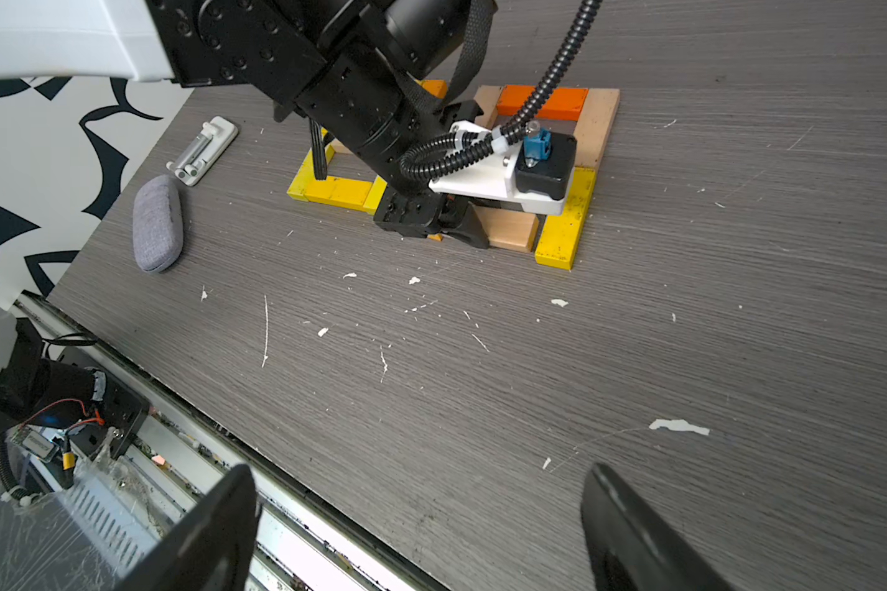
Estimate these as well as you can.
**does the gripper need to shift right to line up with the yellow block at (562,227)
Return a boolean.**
True

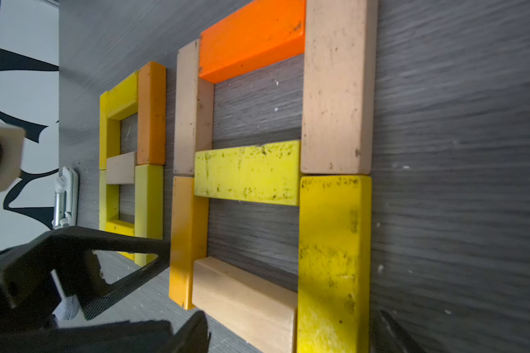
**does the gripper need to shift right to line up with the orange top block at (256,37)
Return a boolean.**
False

